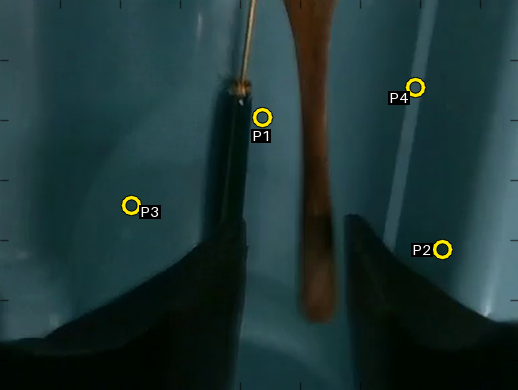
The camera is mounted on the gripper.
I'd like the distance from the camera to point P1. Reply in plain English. Estimated at 7.8 inches.
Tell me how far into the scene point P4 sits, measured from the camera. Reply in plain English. Approximately 6.4 inches.
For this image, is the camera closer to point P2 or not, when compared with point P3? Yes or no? Yes.
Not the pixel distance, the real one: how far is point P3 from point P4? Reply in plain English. Around 4.4 inches.
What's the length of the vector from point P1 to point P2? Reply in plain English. My estimate is 3.3 inches.
